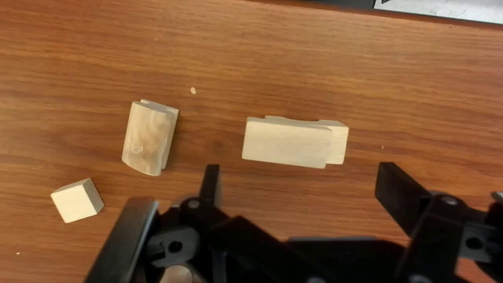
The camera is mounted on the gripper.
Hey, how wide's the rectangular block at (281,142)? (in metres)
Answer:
About 0.031 metres
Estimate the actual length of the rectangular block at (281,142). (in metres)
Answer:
About 0.060 metres
